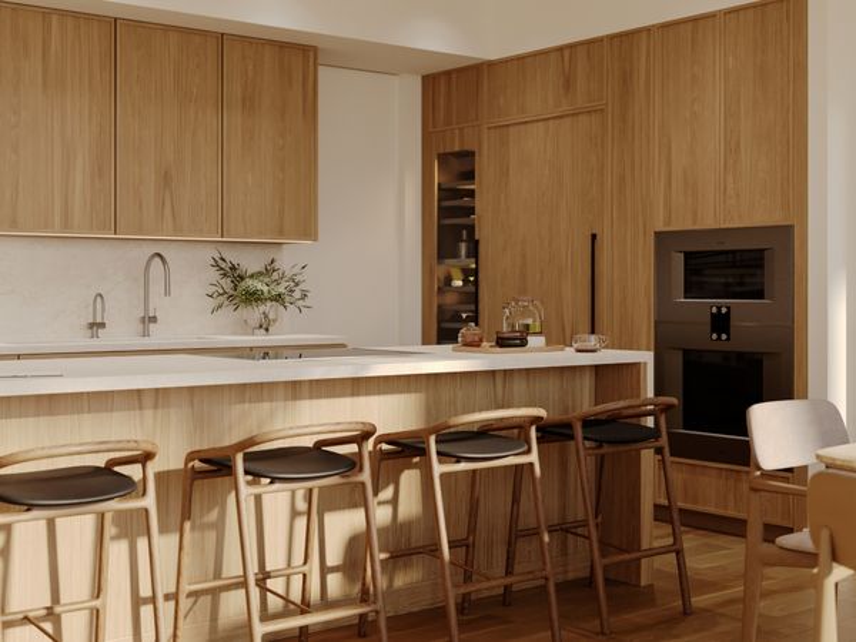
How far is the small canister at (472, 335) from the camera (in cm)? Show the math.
Edges: (457, 335), (483, 335)
Actual size ≈ 10.3 cm
Size in the image = 483 - 457 = 26 px
Focal length ≈ 1180 px
Depth = focal length * actual size / size in the image = 1180 * 10.3 / 26 = 467.5 cm
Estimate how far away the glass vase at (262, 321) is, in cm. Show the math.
Edges: (242, 314), (281, 314)
Actual size ≈ 23.3 cm
Size in the image = 281 - 242 = 39 px
Depth = focal length * actual size / size in the image = 1180 * 23.3 / 39 = 705.0 cm
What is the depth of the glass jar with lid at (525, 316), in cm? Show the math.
Edges: (502, 315), (543, 315)
Actual size ≈ 17.4 cm
Size in the image = 543 - 502 = 41 px
Depth = focal length * actual size / size in the image = 1180 * 17.4 / 41 = 500.8 cm
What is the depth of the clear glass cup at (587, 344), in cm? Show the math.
Edges: (571, 343), (606, 343)
Actual size ≈ 14.2 cm
Size in the image = 606 - 571 = 35 px
Depth = focal length * actual size / size in the image = 1180 * 14.2 / 35 = 478.7 cm
